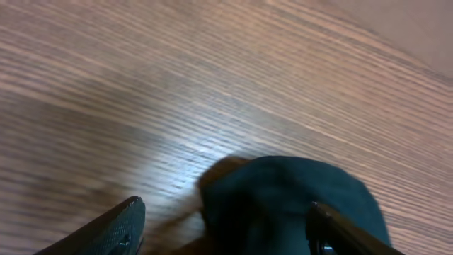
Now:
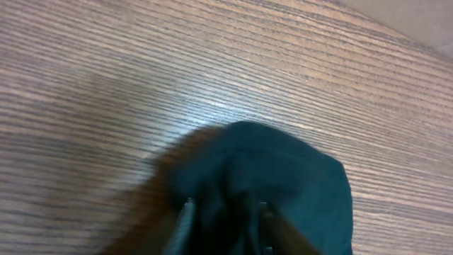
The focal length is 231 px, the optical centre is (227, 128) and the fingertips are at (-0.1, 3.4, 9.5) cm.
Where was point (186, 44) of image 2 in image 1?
[243, 53]
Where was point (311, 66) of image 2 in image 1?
[346, 84]
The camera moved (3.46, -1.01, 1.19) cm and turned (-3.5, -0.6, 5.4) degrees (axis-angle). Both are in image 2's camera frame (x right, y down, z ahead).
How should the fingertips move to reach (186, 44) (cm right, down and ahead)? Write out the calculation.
Match in image 1: (243, 53)
Lens distortion: small
With the camera's turn undone = (243, 53) rotated by (3.5, 0.6, -5.4) degrees = (238, 36)
Parallax in x = 238 − 186 = 52 px
Pixels from centre = 238 − 227 = 11 px
Depth = (focal length × move right − pixels from centre × move ahead) / parallax = (231 × 3.46 − 11 × 1.19) / 52 = (799.26 − 13.09) / 52 = 786.17 / 52 = 15.1 cm
Right of the camera = (x − centre x) × depth / focal length = (186 − 227) × 15.1 / 231 = -2.7 cm
Down from the camera = (y − centre y) × depth / focal length = (44 − 128) × 15.1 / 231 = -5.5 cm
Offset = (right, down, depth) − fingertips = (-2.7, -5.5, 15.1) − (-0.1, 3.4, 9.5) = (-2.6, -8.9, 5.6) cm
Between the fingers? no
